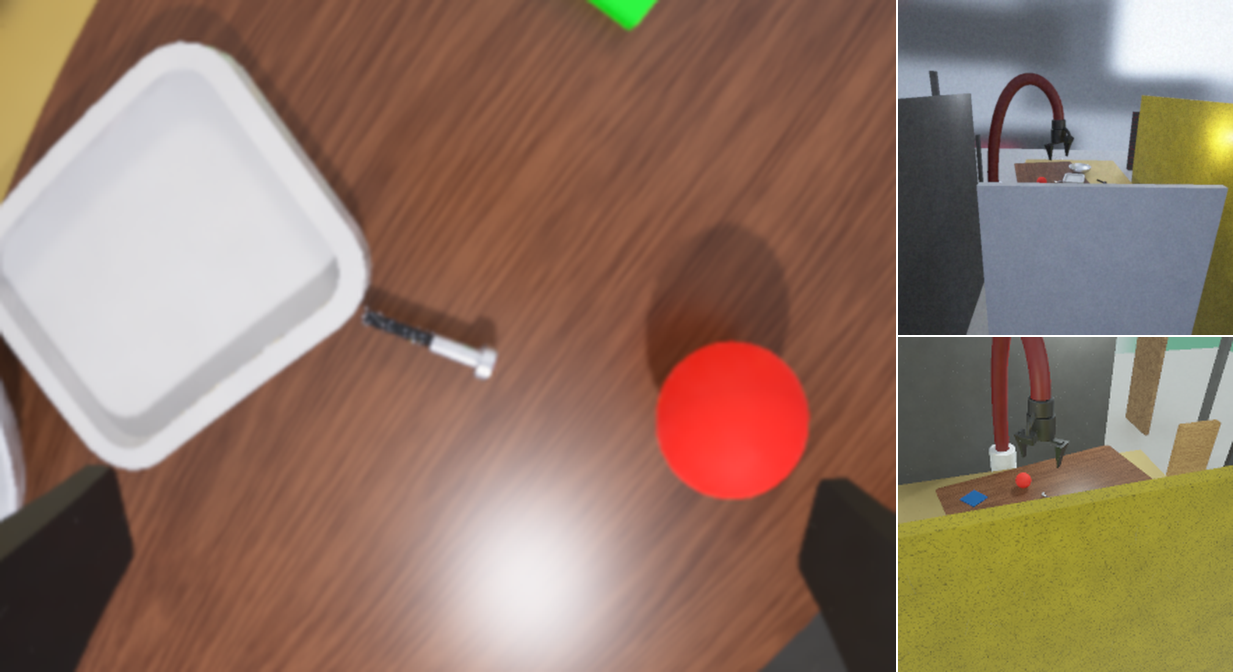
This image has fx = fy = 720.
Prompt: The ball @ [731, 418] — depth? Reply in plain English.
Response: The image puts the ball @ [731, 418] at a depth of 18.2 centimeters.

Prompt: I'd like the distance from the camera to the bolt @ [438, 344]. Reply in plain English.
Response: In camera coordinates, the bolt @ [438, 344] has a depth of 21.6 centimeters.

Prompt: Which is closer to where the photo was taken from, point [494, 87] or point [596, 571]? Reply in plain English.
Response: Of point [494, 87] and point [596, 571], the lower depth value goes to point [494, 87].

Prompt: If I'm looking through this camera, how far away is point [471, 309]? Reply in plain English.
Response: Point [471, 309] appears at a camera distance of 22.1 centimeters.

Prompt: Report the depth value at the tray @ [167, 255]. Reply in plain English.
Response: The tray @ [167, 255] lies at roughly 21.7 centimeters from the camera.

